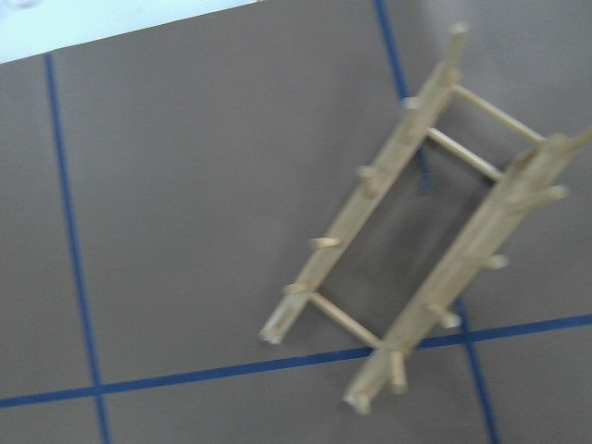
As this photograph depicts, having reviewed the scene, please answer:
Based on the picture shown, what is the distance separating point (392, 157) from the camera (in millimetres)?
428

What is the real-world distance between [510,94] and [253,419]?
43.1cm

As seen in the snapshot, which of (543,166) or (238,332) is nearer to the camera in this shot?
(543,166)

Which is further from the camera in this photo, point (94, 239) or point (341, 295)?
point (94, 239)

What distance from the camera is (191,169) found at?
1.592 feet

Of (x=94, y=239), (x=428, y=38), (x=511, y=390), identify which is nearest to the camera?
(x=511, y=390)

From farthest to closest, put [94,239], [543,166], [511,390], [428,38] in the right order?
[94,239] > [428,38] > [511,390] > [543,166]

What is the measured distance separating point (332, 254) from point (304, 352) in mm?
107

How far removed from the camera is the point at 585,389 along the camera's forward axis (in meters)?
0.407

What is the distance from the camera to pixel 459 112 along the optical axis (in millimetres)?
450

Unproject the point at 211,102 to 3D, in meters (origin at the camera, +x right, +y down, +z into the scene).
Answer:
(-0.096, -0.138, 0.489)

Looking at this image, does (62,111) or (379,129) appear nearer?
(379,129)

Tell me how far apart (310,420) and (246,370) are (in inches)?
3.26

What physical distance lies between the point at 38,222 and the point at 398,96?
43.7 centimetres

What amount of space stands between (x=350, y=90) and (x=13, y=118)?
40.9 cm

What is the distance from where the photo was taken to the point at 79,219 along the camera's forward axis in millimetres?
499

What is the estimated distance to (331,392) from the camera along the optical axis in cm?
43.9

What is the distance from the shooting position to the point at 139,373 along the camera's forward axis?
18.54 inches

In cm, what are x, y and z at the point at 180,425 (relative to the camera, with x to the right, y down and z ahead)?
(-12.4, 21.6, 46.0)

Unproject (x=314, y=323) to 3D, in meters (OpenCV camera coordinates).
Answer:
(0.019, 0.104, 0.449)

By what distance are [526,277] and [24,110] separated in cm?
59.9

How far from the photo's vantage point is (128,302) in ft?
1.579

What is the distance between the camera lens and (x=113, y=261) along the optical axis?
488mm
